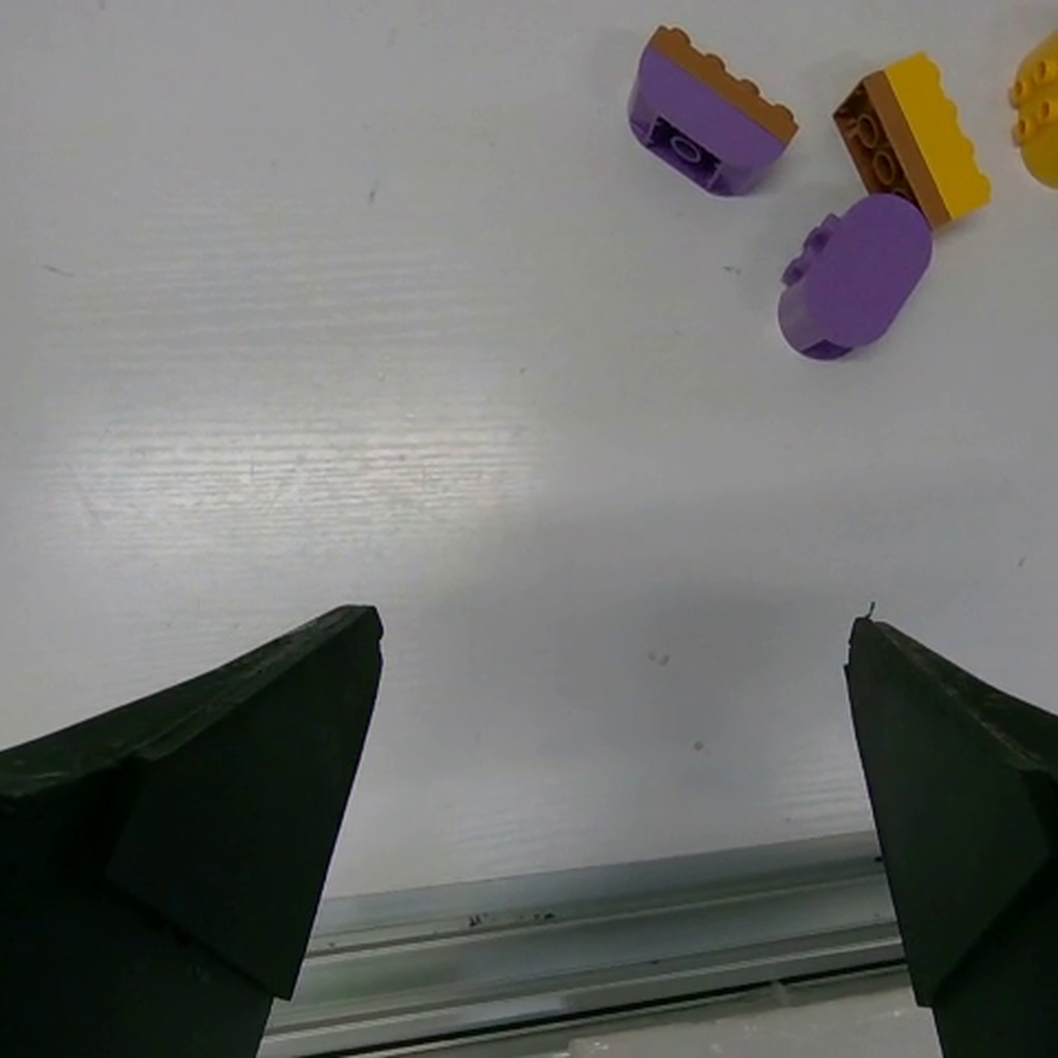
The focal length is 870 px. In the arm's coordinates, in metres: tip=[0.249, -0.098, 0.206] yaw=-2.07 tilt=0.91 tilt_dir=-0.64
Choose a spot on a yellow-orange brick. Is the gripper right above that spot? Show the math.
Yellow-orange brick: at (920, 137)
Where the gripper would land: (543, 586)
Error right in the image ≈ 0.142 m
Error up in the image ≈ 0.173 m
Image right, in the arm's axes = (cos(yaw), sin(yaw)) = (cos(-2.07), sin(-2.07)) = (-0.479, -0.878)
Image up, in the arm's axes = (-sin(yaw), cos(yaw)) = (0.878, -0.479)
Move = error right × image right + error up × image up = 0.142 × (-0.479, -0.878) + 0.173 × (0.878, -0.479) = (0.084, -0.208) m
Target = tip + move = (0.249, -0.098) + (0.084, -0.208) = (0.333, -0.306) m
Distance to move = √(0.084² + (-0.208)²) = 0.224 m
Lined up (within 0.02 m)? 0.224 ≥ 0.02, so no
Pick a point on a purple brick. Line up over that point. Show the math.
Purple brick: at (710, 115)
Where the gripper would land: (543, 586)
Error right in the image ≈ 0.059 m
Error up in the image ≈ 0.174 m
Image right, in the arm's axes = (cos(yaw), sin(yaw)) = (cos(-2.07), sin(-2.07)) = (-0.479, -0.878)
Image up, in the arm's axes = (-sin(yaw), cos(yaw)) = (0.878, -0.479)
Move = error right × image right + error up × image up = 0.059 × (-0.479, -0.878) + 0.174 × (0.878, -0.479) = (0.125, -0.135) m
Target = tip + move = (0.249, -0.098) + (0.125, -0.135) = (0.374, -0.233) m
Distance to move = √(0.125² + (-0.135)²) = 0.184 m
Lined up before moving (within 0.02 m)? 0.184 ≥ 0.02, so no
